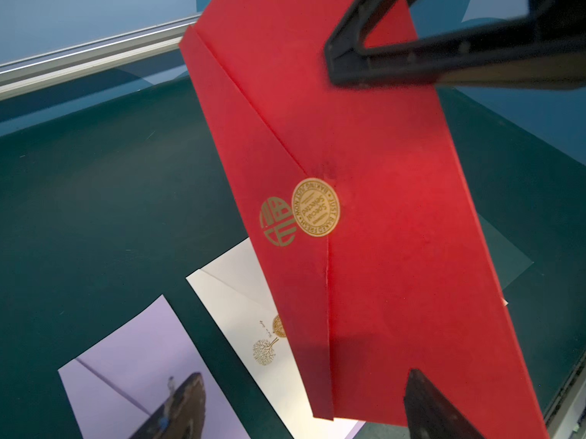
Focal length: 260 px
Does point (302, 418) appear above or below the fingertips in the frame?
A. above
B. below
B
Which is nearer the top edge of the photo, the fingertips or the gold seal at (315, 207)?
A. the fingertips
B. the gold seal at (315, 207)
B
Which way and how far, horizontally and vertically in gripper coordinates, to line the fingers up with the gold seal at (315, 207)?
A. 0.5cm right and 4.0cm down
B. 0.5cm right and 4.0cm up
B
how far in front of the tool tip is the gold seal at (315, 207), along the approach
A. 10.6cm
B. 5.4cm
B
